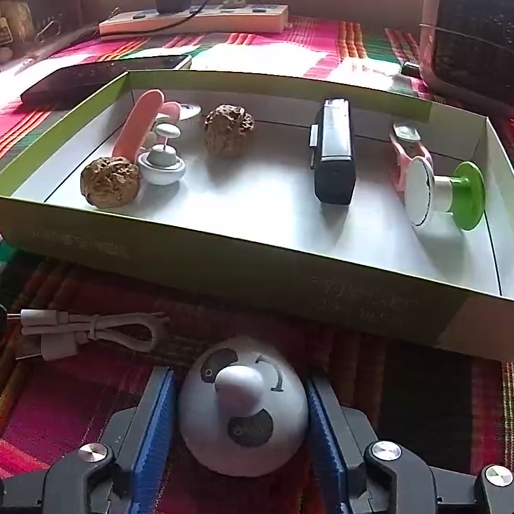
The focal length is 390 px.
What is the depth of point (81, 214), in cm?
13.6
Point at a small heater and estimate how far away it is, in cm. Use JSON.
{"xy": [485, 38], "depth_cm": 21.5}
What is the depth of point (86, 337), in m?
0.138
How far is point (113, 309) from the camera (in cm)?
15.4
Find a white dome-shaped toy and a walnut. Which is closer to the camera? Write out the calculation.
White dome-shaped toy: pixel (245, 419), depth ~ 10.3 cm
Walnut: pixel (110, 181), depth ~ 17.3 cm
Depths: 10.3 < 17.3
Closer: white dome-shaped toy
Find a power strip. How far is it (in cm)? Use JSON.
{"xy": [195, 24], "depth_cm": 41.9}
